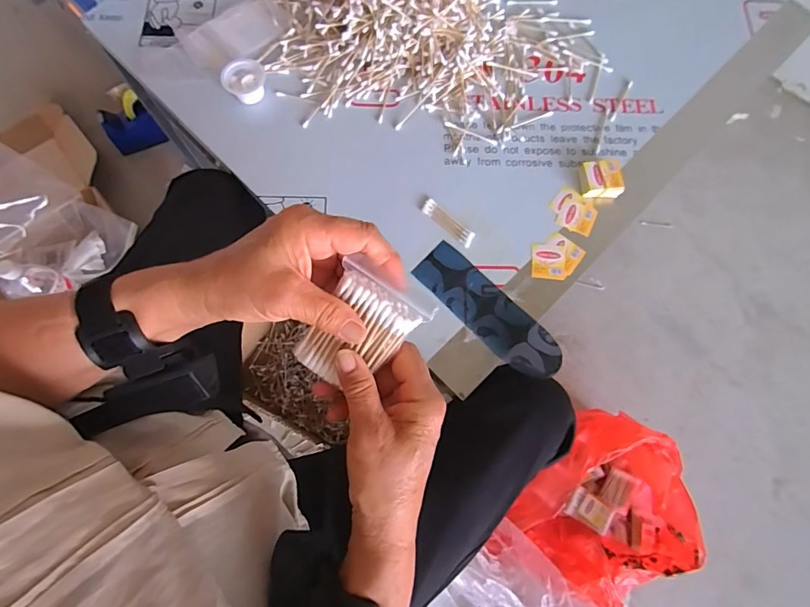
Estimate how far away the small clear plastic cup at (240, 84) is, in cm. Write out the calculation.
Opposite edges: (219, 78), (266, 78)
Actual size ≈ 6.0 cm
Apparent size = 266 - 219 = 47 px
Focal length ≈ 430 px
Depth = focal length * actual size / apparent size = 430 * 6.0 / 47 = 54.9 cm
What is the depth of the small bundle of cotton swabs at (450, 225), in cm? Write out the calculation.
Opposite edges: (422, 201), (472, 242)
Actual size ≈ 7.8 cm
Apparent size = sqrt((472 - 422)^2 + (242 - 201)^2) = 65 px
Depth = focal length * actual size / apparent size = 430 * 7.8 / 65 = 51.6 cm
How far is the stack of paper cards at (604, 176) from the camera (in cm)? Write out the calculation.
Opposite edges: (579, 178), (623, 178)
Actual size ≈ 5.5 cm
Apparent size = 623 - 579 = 44 px
Depth = focal length * actual size / apparent size = 430 * 5.5 / 44 = 53.8 cm
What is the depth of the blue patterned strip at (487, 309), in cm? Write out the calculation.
Opposite edges: (429, 253), (554, 374)
Actual size ≈ 20.4 cm
Apparent size = sqrt((554 - 429)^2 + (374 - 253)^2) = 174 px
Depth = focal length * actual size / apparent size = 430 * 20.4 / 174 = 50.4 cm
